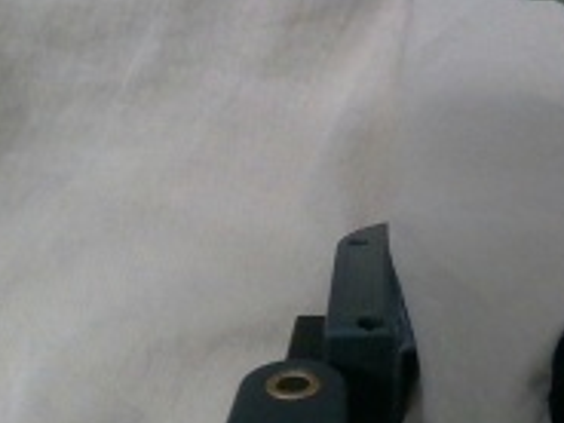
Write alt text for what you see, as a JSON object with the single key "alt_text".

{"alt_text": "A dark gripper finger reaching in from the bottom edge over a pale, lightly wrinkled cloth."}

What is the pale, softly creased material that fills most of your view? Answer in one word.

Fabric

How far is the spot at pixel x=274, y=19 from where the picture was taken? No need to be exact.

5 inches.

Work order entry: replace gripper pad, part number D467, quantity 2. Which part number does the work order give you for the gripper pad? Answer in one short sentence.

The part number for the gripper pad is D467.

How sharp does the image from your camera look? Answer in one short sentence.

The image is soft and somewhat blurry, with little fine detail.

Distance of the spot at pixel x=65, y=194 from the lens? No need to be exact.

I'd say 5 inches.

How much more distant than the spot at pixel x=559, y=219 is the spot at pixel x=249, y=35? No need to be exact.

Looks like 2 inches.

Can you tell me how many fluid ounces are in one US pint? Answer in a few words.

16 US fluid ounces

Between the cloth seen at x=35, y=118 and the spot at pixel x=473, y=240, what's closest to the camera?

The spot at pixel x=473, y=240 sits closer.

